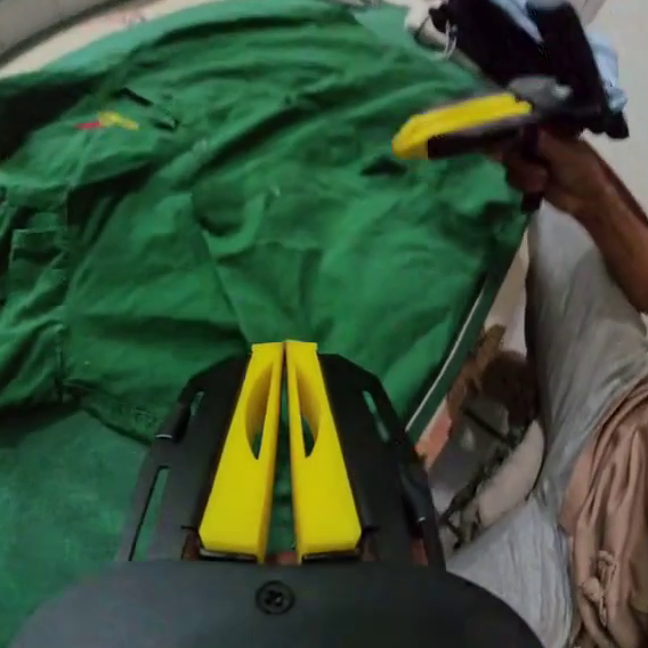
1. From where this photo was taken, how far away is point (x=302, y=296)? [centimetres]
I'd say 25.2 cm.
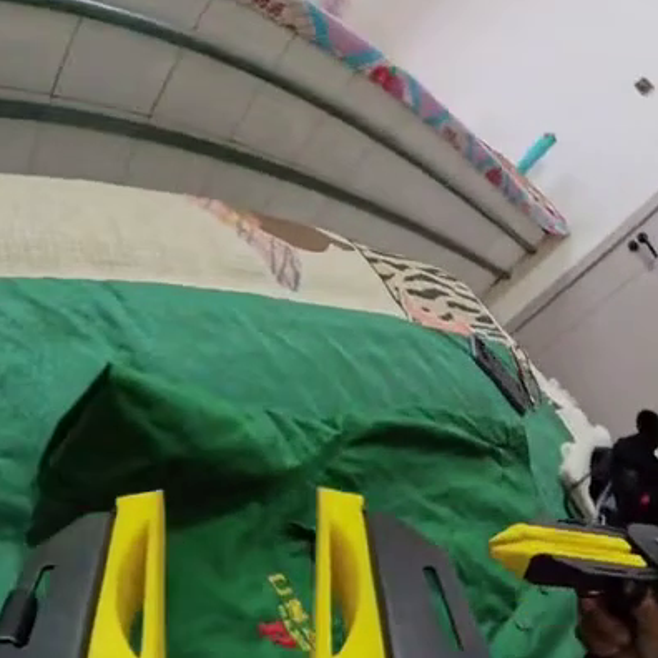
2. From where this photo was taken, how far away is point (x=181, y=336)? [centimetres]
I'd say 40.5 cm.
